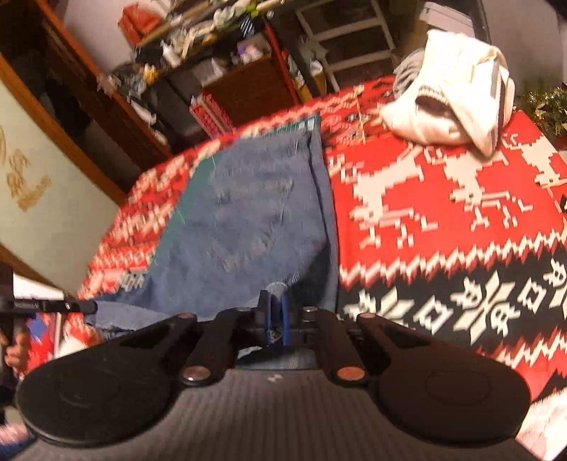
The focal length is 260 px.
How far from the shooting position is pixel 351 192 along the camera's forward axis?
0.299 m

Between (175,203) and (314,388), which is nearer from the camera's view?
(314,388)

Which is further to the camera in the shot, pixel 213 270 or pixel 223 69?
pixel 223 69

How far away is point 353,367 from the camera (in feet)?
0.182

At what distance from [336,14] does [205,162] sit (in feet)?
4.098

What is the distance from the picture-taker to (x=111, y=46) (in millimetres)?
1483

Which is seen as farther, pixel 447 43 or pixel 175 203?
pixel 175 203

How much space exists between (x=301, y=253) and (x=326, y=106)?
0.346 m

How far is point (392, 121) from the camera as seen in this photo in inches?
12.02

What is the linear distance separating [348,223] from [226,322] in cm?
21.8

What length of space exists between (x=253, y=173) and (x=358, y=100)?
251 millimetres

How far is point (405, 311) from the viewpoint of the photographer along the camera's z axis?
7.43 inches

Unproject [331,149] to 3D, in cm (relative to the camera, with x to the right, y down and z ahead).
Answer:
(8.6, -12.4, 37.1)

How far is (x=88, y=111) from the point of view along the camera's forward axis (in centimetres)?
196.1

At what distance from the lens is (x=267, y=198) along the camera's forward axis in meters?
0.326

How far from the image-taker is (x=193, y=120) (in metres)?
2.108

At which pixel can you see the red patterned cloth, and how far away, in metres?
[442,220], 0.216 metres

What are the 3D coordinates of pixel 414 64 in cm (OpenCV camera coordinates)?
(22.4, -26.6, 30.8)
